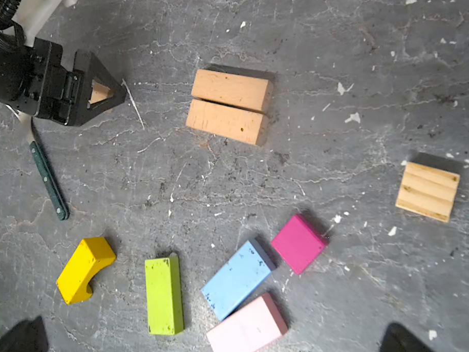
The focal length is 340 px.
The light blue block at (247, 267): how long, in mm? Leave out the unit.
64
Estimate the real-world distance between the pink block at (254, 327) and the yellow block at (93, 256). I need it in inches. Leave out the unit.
6.7
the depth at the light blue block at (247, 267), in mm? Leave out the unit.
271
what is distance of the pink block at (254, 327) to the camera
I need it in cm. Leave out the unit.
26.0
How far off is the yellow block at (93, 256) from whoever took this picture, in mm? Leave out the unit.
340
